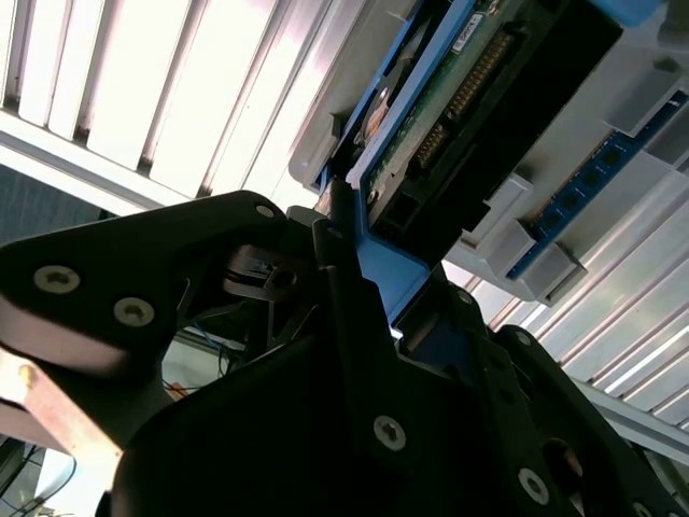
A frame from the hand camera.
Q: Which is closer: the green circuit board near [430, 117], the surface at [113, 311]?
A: The surface at [113, 311].
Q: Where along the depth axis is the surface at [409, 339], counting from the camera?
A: 125 mm.
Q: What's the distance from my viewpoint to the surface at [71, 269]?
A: 70 mm.
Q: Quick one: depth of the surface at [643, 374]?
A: 364 mm.
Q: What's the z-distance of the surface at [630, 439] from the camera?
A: 410 mm.
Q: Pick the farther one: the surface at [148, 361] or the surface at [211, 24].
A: The surface at [211, 24].
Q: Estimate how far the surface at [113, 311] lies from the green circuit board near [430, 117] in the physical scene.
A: 88 mm.
